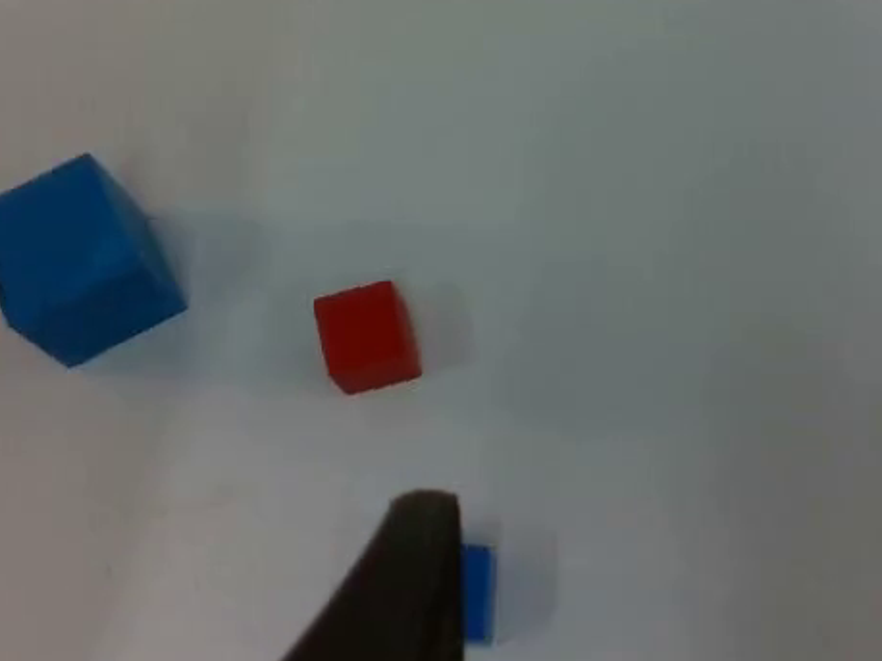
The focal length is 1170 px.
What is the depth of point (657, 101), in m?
0.467
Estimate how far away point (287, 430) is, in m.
0.425
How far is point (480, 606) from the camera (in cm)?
36.8
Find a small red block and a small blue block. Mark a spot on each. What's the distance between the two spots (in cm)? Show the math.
Small red block: at (368, 338), depth ≈ 40.7 cm
Small blue block: at (480, 588), depth ≈ 36.9 cm
Gap in the image plane ≈ 8.6 cm
Depth gap = 40.7 − 36.9 = 3.8 cm
Straight-line distance = √(gap in the image plane² + depth gap²) = √(8.6² + 3.8²) = 9.4 cm
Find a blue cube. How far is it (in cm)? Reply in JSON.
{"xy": [76, 259], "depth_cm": 40.6}
